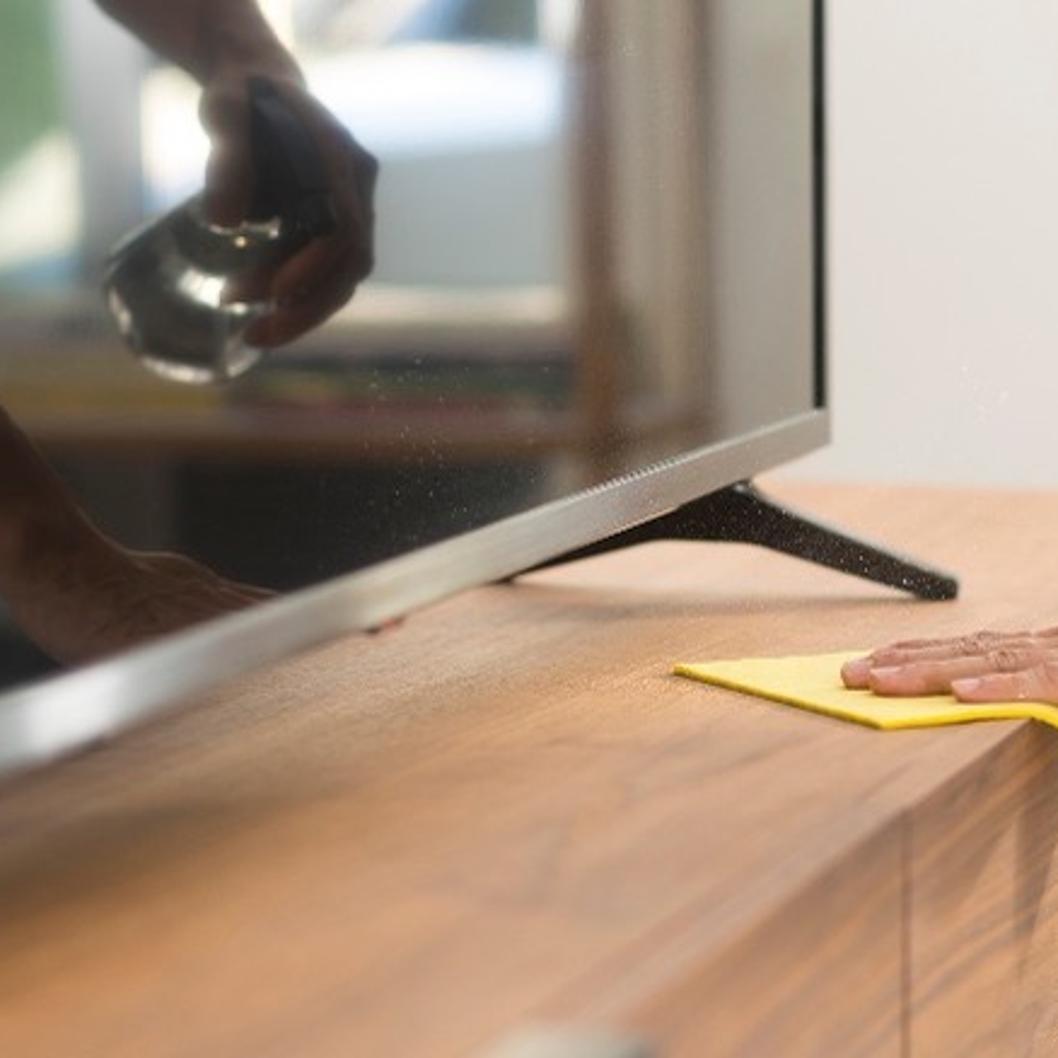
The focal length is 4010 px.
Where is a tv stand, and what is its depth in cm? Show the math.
Pixel: (774, 535)
Edges: (542, 564), (957, 583)
Apparent size = √((957 - 542)² + (583 - 564)²) = 415 px
Actual size ≈ 18.9 cm
Distance = focal length · actual size / apparent size = 4010 · 18.9 / 415 = 182.6 cm
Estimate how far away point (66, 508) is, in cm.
131.5
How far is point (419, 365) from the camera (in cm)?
151.6
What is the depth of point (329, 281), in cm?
145.3
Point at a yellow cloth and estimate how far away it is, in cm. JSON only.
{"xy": [892, 713], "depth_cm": 151.7}
